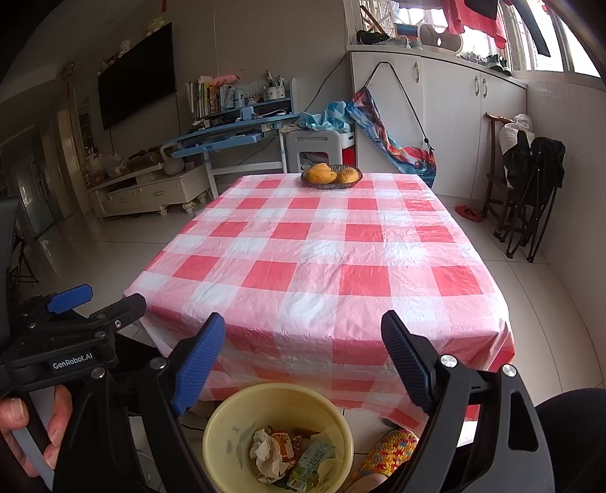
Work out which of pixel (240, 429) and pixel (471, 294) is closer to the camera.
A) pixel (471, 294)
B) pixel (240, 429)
A
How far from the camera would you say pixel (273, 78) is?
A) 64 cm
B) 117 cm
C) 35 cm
B
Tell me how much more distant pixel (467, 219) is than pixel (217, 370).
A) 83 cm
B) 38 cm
A
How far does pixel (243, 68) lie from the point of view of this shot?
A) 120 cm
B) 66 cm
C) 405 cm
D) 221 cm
A
